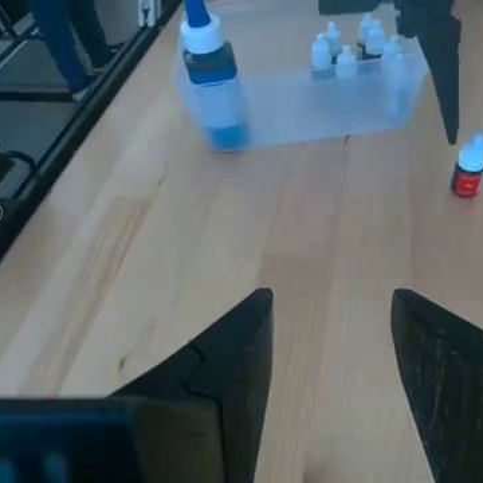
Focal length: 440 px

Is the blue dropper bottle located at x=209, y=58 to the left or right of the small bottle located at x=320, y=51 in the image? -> left
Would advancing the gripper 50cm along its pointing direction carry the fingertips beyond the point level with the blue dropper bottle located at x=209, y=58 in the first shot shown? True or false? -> true
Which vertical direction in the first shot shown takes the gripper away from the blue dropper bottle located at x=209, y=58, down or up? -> down
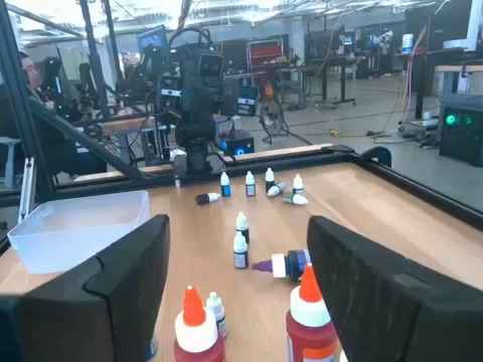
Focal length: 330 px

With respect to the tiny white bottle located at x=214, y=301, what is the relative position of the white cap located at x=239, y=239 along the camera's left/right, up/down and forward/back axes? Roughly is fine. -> right 3cm, up 4cm, forward 11cm
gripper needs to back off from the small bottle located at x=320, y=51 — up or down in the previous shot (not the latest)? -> down
